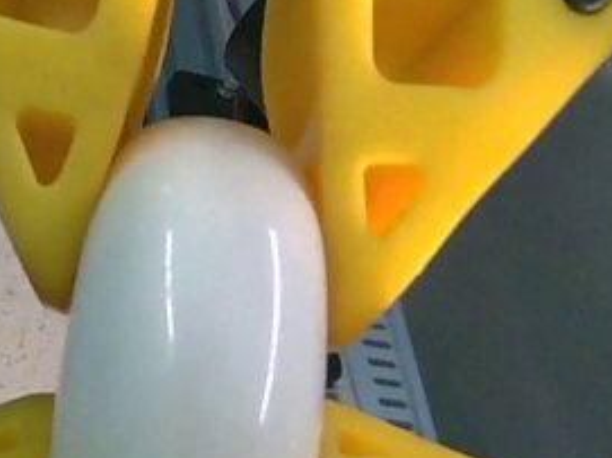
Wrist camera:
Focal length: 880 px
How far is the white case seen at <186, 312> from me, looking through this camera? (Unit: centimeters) 6.0 cm.
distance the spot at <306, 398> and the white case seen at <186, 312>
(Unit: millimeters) 10 mm.
